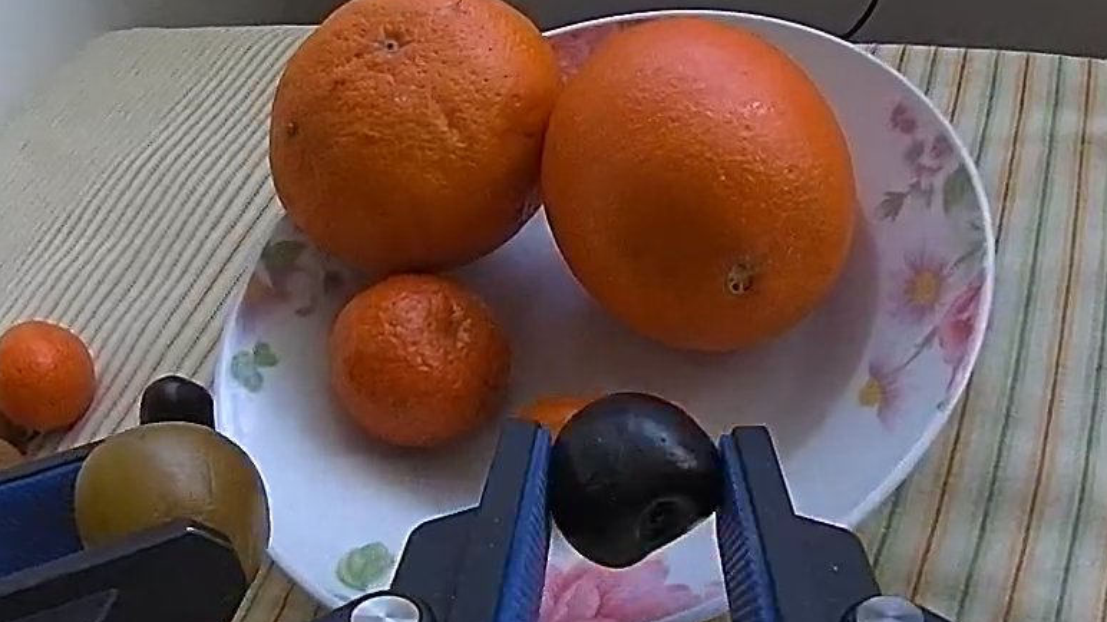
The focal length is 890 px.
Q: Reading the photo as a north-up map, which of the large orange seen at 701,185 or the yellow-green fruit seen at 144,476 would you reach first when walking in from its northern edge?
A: the large orange
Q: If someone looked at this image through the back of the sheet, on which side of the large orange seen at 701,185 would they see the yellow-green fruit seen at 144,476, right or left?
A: right
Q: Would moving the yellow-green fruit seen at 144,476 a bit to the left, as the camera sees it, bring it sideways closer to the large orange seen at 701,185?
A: no
